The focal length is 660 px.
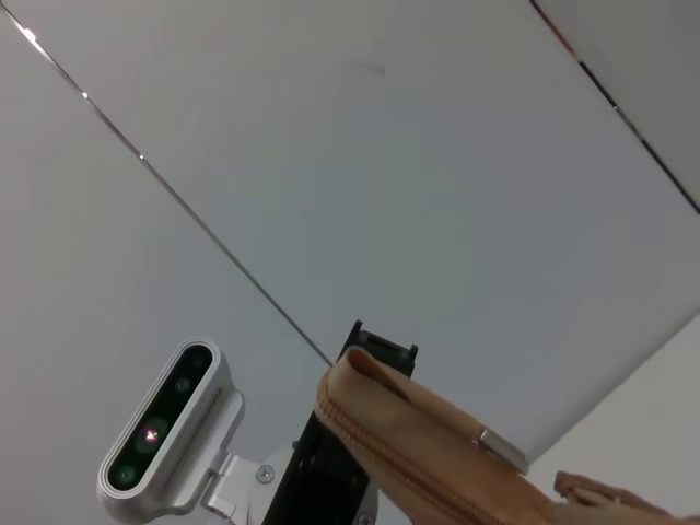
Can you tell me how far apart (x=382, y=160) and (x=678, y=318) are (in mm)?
357

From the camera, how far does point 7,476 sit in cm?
68.2

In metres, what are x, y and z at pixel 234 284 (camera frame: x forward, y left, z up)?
(0.673, 0.124, -0.022)

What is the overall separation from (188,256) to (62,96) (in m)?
0.19

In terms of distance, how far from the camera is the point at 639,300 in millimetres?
703

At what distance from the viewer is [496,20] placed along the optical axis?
2.151 ft

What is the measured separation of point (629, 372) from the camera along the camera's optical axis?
710mm

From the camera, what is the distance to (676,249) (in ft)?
2.29

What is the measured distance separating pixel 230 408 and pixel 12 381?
429 mm

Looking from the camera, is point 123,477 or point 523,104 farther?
point 523,104

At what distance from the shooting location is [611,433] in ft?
2.11

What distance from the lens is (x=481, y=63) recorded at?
66.1 centimetres

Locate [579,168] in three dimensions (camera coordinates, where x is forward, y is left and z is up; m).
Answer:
(0.681, -0.227, 0.097)

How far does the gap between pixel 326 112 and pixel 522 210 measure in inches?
8.80

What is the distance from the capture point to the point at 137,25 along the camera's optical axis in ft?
2.08

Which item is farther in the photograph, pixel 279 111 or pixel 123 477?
pixel 279 111

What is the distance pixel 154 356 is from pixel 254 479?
376 millimetres

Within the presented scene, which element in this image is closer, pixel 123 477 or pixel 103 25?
pixel 123 477

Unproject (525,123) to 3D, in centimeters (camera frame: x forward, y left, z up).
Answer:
(67.2, -17.0, 14.2)

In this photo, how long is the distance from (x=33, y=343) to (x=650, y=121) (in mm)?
656

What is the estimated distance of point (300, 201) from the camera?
26.24 inches
